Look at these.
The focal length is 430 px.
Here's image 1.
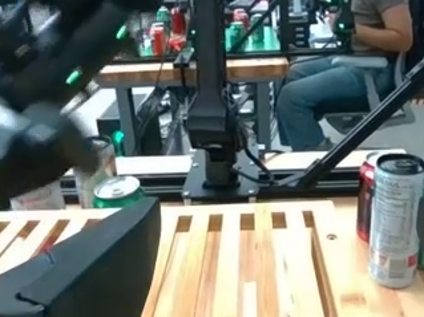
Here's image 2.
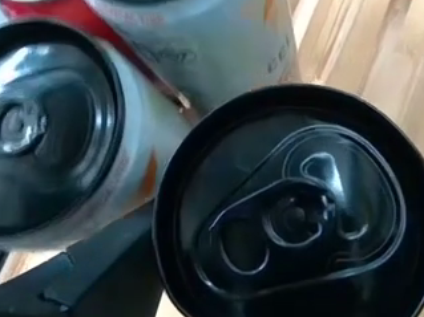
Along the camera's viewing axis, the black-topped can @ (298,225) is 81 mm out.
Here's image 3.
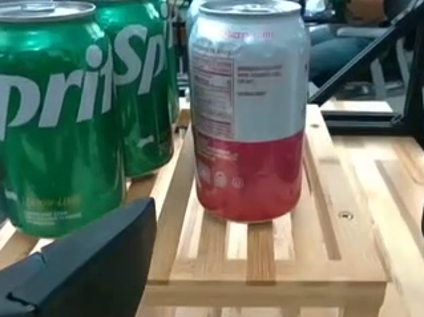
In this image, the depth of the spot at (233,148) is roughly 233 mm.
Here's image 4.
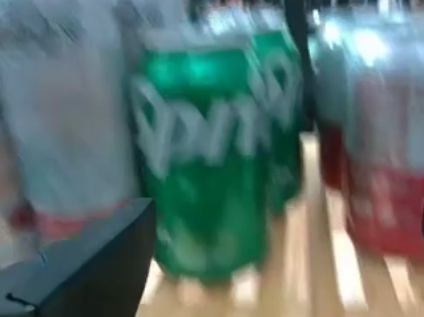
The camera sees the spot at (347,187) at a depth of 233 mm.
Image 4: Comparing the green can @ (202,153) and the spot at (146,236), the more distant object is the green can @ (202,153).
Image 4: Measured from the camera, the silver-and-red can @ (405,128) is 192 mm away.
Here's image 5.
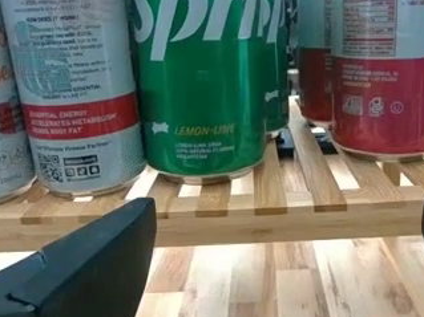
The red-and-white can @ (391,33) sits 205 mm from the camera.
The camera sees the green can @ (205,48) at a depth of 196 mm.
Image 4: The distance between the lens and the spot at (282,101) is 250 mm.
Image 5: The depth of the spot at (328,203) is 195 mm.
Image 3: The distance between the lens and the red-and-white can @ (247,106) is 221 mm.
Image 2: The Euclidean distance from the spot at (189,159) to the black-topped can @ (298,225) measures 26 mm.
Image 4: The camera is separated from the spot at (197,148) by 192 mm.
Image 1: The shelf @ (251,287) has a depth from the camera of 304 mm.
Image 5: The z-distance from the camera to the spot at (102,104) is 210 mm.
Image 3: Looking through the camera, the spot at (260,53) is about 209 mm away.
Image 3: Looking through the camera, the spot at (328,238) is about 250 mm away.
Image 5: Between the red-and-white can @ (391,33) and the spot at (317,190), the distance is 87 mm.
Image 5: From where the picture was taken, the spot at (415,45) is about 204 mm away.
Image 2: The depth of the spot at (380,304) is 78 mm.
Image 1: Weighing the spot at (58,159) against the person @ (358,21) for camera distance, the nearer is the spot at (58,159).
